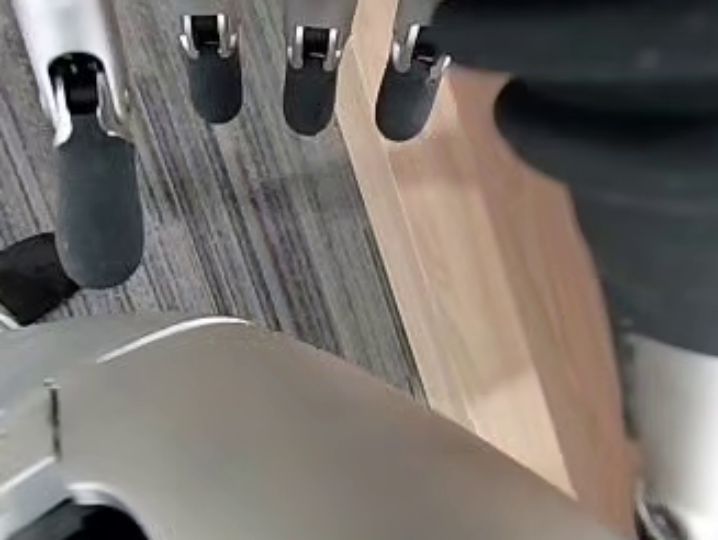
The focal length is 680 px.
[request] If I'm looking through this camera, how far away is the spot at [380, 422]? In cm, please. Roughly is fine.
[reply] roughly 11 centimetres
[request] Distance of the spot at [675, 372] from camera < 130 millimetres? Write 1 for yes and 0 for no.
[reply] 1
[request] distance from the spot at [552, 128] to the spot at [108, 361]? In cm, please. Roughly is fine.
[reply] roughly 10 centimetres
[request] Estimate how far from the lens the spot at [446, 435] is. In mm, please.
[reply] roughly 112 millimetres
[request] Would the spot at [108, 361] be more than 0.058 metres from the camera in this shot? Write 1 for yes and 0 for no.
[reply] 1
